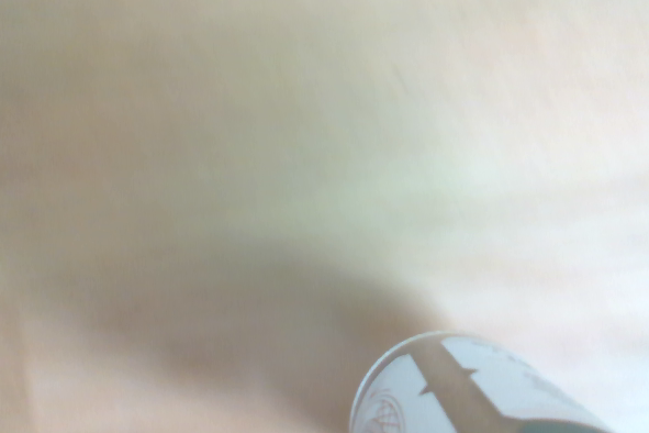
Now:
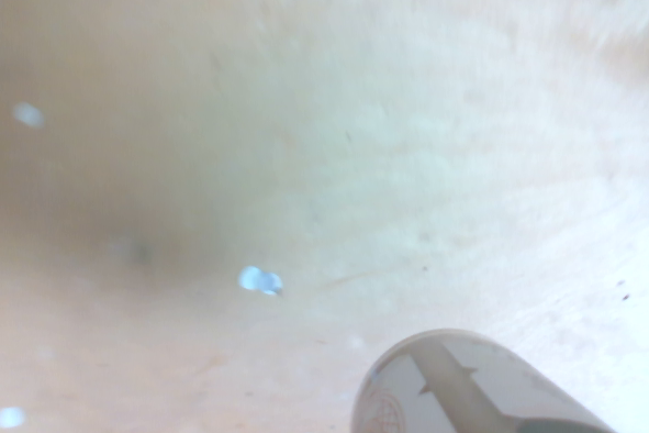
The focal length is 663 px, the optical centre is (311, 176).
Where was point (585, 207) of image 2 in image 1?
out of view
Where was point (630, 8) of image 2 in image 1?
out of view
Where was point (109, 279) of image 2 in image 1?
out of view
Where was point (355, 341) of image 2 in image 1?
out of view
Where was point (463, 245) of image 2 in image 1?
out of view
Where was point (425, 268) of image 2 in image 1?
out of view
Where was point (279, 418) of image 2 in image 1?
out of view
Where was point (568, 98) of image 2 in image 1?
out of view
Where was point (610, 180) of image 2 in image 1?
out of view
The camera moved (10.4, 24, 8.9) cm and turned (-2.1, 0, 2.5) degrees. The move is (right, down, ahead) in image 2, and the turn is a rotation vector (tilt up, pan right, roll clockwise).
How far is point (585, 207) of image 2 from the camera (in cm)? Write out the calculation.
In image 1: out of view, so can't triangulate
Depth by eye ≈ 25.5 cm
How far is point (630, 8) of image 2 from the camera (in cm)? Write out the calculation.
In image 1: out of view, so can't triangulate
Depth by eye ≈ 23.9 cm
